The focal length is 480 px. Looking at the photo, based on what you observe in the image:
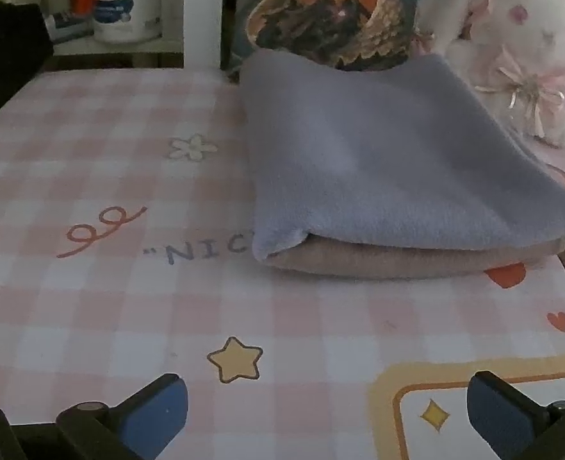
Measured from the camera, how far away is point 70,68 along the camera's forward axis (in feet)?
1.692

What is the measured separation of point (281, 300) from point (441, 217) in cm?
9.4

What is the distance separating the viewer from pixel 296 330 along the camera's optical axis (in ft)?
0.777

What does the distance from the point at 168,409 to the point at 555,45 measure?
0.428m

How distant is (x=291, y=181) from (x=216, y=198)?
0.083 meters

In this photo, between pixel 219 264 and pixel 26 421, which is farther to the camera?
pixel 219 264

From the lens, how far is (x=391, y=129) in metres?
0.294

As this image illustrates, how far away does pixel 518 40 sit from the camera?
1.232ft

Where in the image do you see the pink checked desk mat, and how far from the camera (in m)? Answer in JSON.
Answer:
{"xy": [8, 308], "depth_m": 0.231}

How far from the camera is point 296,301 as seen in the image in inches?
9.92

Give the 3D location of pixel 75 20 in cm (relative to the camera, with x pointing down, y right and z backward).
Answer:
(-26.6, -26.6, -52.7)

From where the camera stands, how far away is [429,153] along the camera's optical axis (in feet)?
0.905

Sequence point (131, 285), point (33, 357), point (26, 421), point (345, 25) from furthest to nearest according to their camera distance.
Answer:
point (345, 25) → point (131, 285) → point (33, 357) → point (26, 421)

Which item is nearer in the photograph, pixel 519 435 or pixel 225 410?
pixel 519 435

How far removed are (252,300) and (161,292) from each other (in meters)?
0.049

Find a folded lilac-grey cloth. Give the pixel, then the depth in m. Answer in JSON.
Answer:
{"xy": [386, 167], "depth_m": 0.262}

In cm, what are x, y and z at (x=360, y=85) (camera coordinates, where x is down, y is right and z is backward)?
(-10.9, 5.7, -34.4)

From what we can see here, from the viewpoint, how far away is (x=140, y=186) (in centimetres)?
31.9

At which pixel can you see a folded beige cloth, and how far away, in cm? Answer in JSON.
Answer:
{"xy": [412, 260], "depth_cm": 25.4}

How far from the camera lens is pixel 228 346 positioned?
0.227 m
